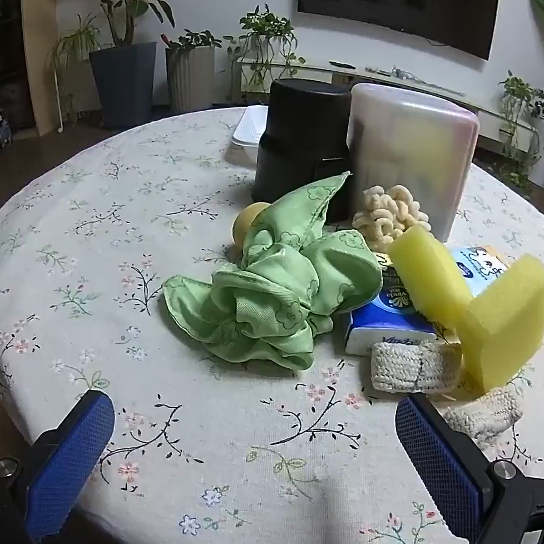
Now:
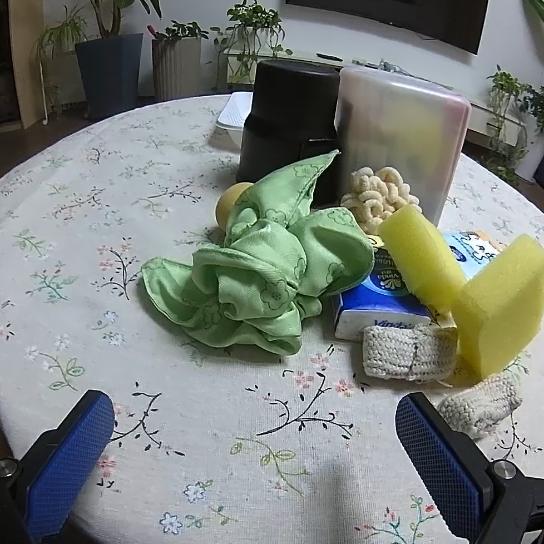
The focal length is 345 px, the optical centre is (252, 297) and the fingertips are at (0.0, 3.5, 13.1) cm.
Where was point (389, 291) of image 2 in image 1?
[397, 309]
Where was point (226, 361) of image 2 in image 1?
[243, 376]
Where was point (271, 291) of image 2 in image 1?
[285, 312]
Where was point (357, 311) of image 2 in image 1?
[367, 328]
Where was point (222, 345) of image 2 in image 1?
[239, 360]
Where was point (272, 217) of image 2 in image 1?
[286, 240]
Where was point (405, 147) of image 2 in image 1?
[416, 165]
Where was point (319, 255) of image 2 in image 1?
[331, 276]
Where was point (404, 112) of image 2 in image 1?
[414, 131]
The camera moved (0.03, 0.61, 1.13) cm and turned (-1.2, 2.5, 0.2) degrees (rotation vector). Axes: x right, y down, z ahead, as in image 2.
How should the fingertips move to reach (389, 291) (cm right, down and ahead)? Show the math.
Match in image 1: (397, 309)
Lens distortion: too large to triangulate
Depth by eye ≈ 17.7 cm
Right of the camera ≈ 7.4 cm
Down from the camera ≈ -0.3 cm
From the fingertips = (right, down, depth) - fingertips = (7.4, -0.3, 17.7) - (0.0, 3.5, 13.1) = (7.4, -3.8, 4.6) cm
Would the fingertips close on that exact spot? no
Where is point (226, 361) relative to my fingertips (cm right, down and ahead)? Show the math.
Match in image 1: (243, 376)
Lens distortion: small
Corrected for the turn = (243, 376) rotated by (1.2, -2.5, -0.2) degrees = (228, 369)
Shift in y = 369 - 361 = 8 px, too small to triangulate
Depth by eye ≈ 17.1 cm
Right of the camera = (x - centre x) * depth / focal length = (226 - 252) * 17.1 / 345 = -1.3 cm
Down from the camera = (y - centre y) * depth / focal length = (361 - 297) * 17.1 / 345 = 3.2 cm
From the fingertips = (right, down, depth) - fingertips = (-1.3, 3.2, 17.1) - (0.0, 3.5, 13.1) = (-1.3, -0.3, 4.0) cm
Would the fingertips close on that exact spot? no
